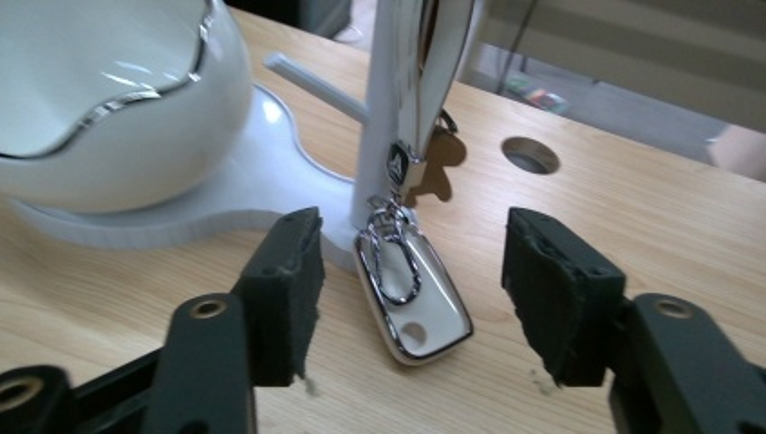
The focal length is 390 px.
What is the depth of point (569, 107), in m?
1.864
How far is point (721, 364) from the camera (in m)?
0.055
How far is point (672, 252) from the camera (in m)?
0.267
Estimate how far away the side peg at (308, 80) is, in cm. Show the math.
Actual size ≈ 4.6 cm
Edges: (269, 57), (367, 116)
Size in the image = √((367 - 269)² + (116 - 57)²) = 114 px
Depth = focal length · actual size / size in the image = 390 · 4.6 / 114 = 15.7 cm
